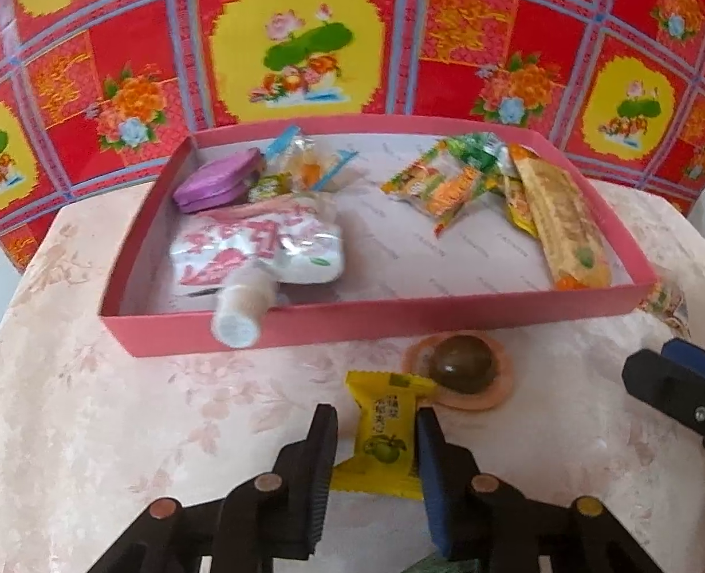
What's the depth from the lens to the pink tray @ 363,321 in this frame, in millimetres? Its depth is about 136 millimetres.
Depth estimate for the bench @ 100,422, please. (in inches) It's roughly 4.7 inches from the lens.
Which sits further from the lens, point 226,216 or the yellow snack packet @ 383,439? The farther one is point 226,216.
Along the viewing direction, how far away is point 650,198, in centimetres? Somewhere near 26.8 centimetres.
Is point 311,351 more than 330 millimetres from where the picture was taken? no
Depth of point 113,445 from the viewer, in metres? The camera is 0.114 metres from point 113,445.
